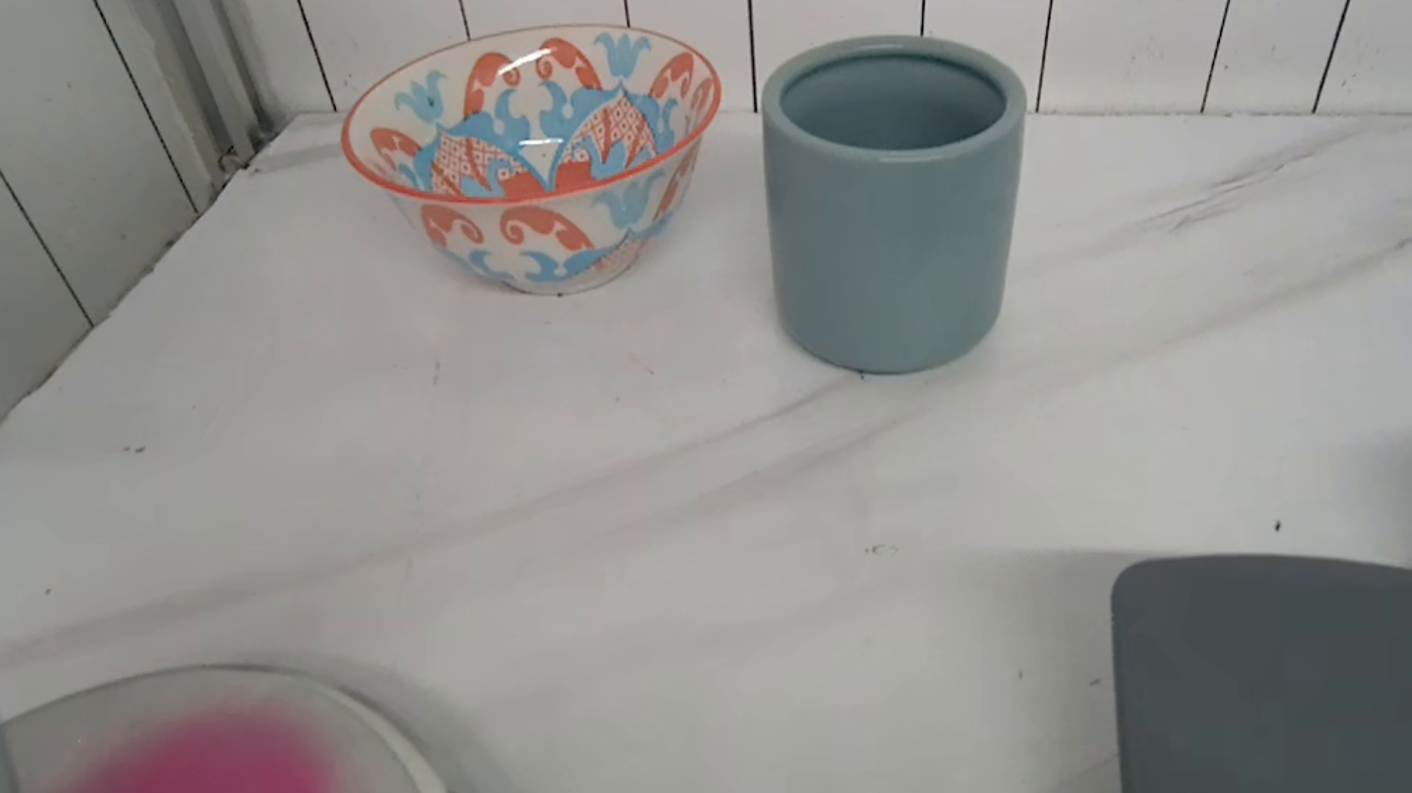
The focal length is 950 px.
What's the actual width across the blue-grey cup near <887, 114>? Roughly 6.6 cm.
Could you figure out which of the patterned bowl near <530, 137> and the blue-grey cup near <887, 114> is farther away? The patterned bowl.
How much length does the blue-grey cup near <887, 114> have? Roughly 9.5 cm.
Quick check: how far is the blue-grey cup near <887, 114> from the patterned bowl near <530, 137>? Roughly 13.7 cm.
